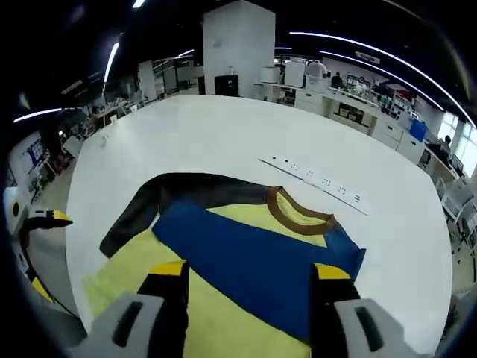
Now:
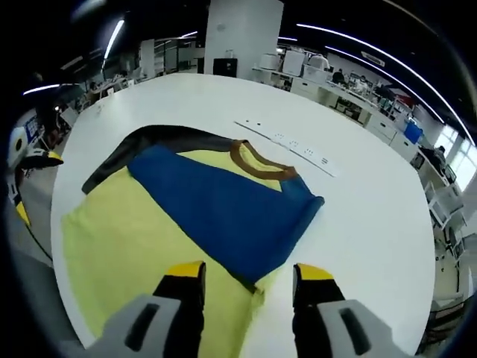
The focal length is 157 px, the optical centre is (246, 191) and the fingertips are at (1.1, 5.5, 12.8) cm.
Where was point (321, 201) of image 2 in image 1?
[364, 252]
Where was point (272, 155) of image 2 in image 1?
[308, 201]
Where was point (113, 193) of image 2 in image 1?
[141, 259]
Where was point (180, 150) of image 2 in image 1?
[209, 204]
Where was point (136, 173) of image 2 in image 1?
[165, 238]
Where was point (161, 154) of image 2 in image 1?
[189, 213]
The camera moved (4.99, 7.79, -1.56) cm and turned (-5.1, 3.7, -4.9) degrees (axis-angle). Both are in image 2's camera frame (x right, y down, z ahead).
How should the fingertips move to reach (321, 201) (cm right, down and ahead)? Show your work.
In image 1: (364, 252)
Lens distortion: too large to triangulate
Depth by eye ≈ 21.4 cm
Right of the camera ≈ 11.1 cm
Down from the camera ≈ 1.5 cm
From the fingertips = (right, down, depth) - fingertips = (11.1, 1.5, 21.4) - (1.1, 5.5, 12.8) = (10.0, -4.0, 8.6) cm
Between the fingers? no
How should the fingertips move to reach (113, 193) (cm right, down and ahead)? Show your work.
In image 1: (141, 259)
Lens distortion: too large to triangulate
Depth by eye ≈ 20.5 cm
Right of the camera ≈ -23.6 cm
Down from the camera ≈ 0.4 cm
From the fingertips = (right, down, depth) - fingertips = (-23.6, 0.4, 20.5) - (1.1, 5.5, 12.8) = (-24.7, -5.1, 7.7) cm
Between the fingers? no
